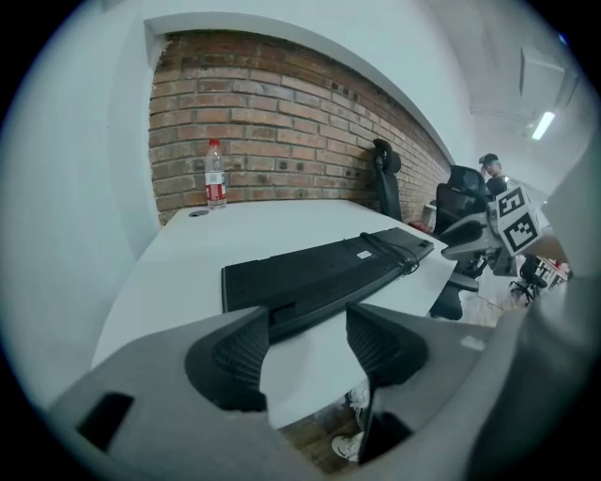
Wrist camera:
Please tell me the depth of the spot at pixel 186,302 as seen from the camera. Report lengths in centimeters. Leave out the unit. 13.5
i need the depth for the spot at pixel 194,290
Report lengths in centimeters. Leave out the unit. 15.4
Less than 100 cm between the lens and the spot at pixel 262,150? yes
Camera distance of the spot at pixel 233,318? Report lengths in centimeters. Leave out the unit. 6.5
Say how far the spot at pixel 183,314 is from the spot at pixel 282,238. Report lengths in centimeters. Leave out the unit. 22.5
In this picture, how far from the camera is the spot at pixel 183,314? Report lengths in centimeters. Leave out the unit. 12.1
